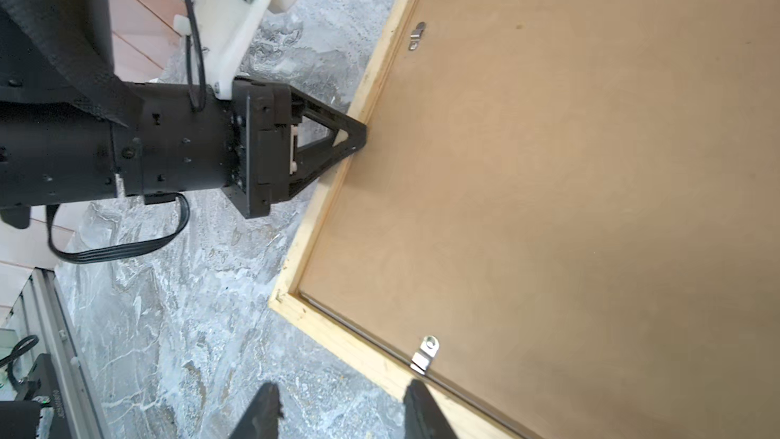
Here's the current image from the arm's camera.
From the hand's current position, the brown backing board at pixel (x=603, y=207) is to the right.
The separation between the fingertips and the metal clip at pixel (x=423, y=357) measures 112 millimetres.
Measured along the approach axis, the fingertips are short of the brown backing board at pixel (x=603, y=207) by 84 millimetres.
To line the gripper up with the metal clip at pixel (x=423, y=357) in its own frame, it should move 47 millimetres right and 71 millimetres down.
